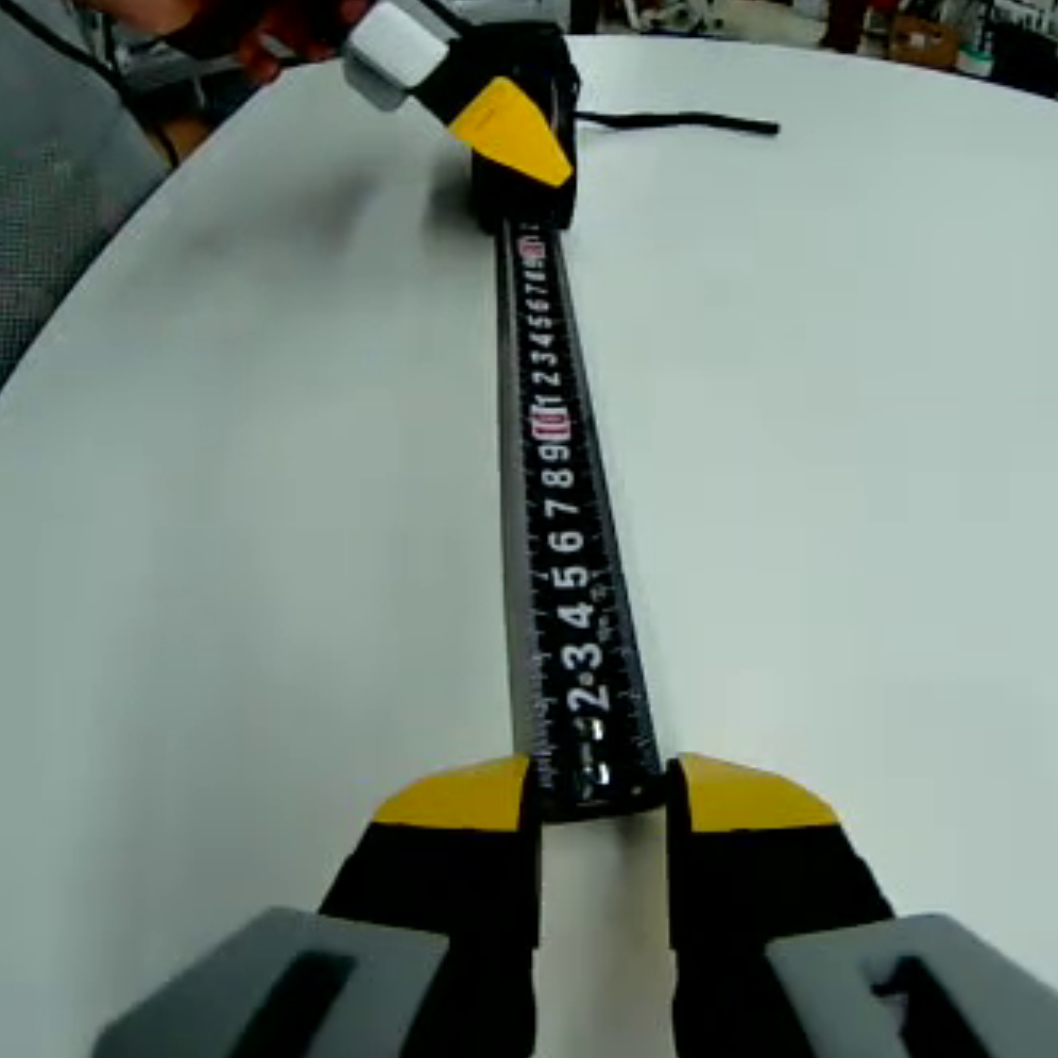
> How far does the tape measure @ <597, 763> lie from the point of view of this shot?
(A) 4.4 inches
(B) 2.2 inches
A
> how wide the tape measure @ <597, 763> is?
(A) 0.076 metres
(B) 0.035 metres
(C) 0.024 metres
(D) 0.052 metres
C
